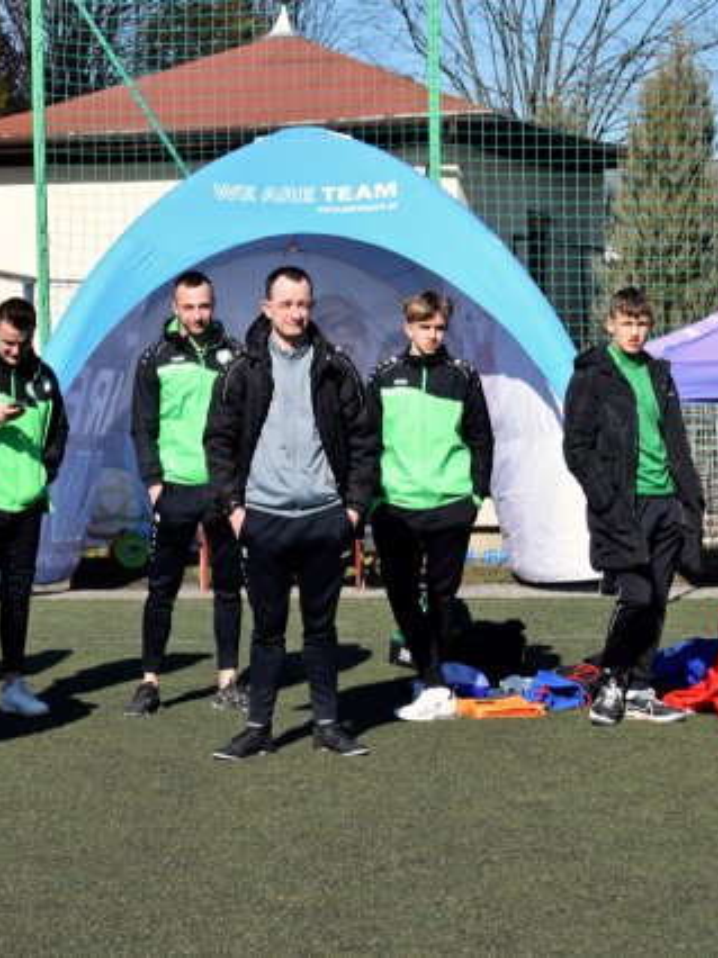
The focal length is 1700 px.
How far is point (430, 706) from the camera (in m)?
7.21
